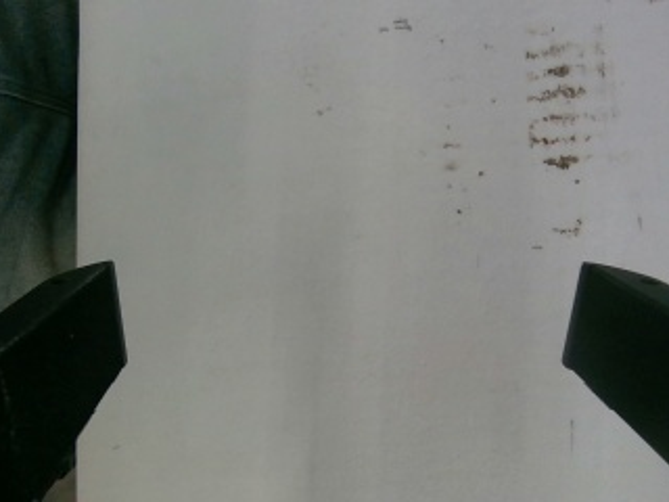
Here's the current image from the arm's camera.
How far from the camera would you say the spot at pixel (626, 201) is (mm)?
229 mm
For my depth test, please say which of the spot at pixel (47, 151) and the spot at pixel (423, 415) is the farther object.
the spot at pixel (47, 151)
What is the depth value of the spot at pixel (228, 356) (mm)?
212 mm
Compute the depth of the spot at pixel (588, 222) in camera coordinates. Give it in mm.
228 mm
What's the distance from my viewpoint to the spot at pixel (155, 241) (mm)?
213 mm
